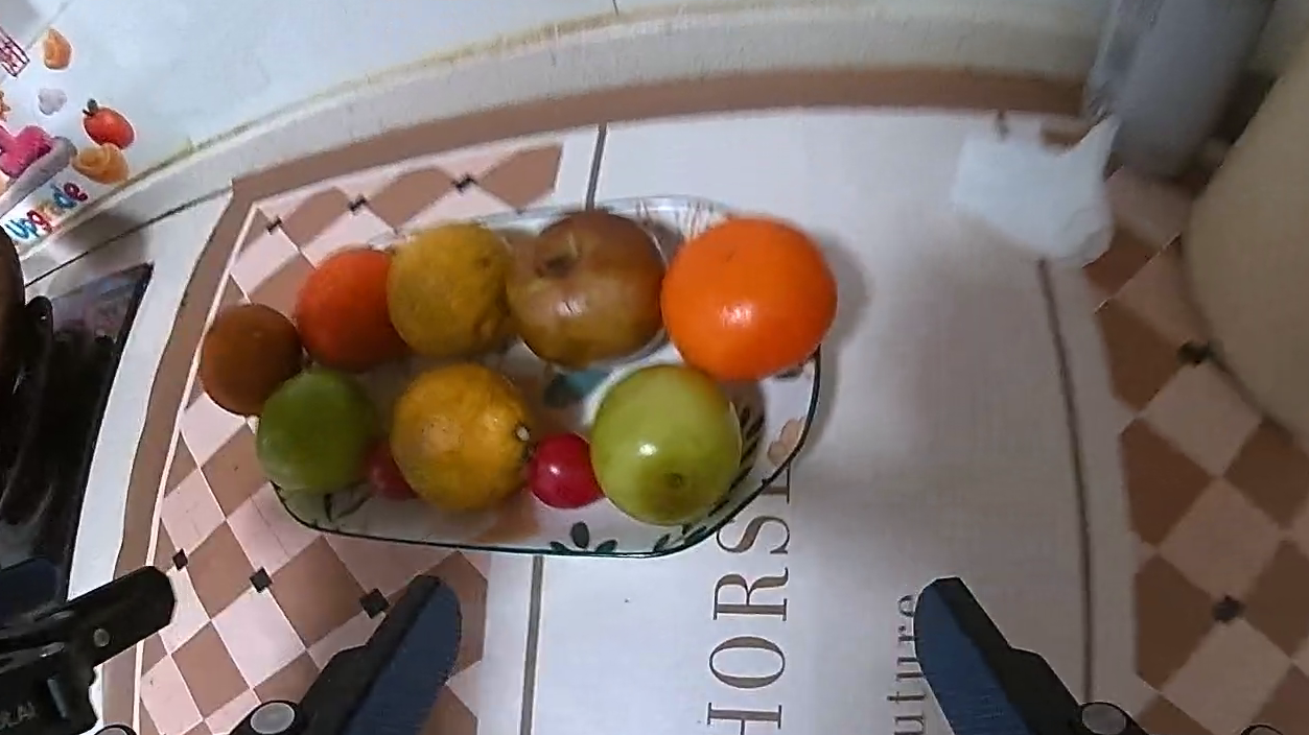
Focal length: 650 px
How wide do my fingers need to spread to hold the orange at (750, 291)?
6.0 cm.
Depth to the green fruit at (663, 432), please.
20.8 cm.
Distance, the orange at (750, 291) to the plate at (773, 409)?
5.6 cm.
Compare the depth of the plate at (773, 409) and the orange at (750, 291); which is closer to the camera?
The orange.
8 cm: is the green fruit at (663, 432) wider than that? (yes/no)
No.
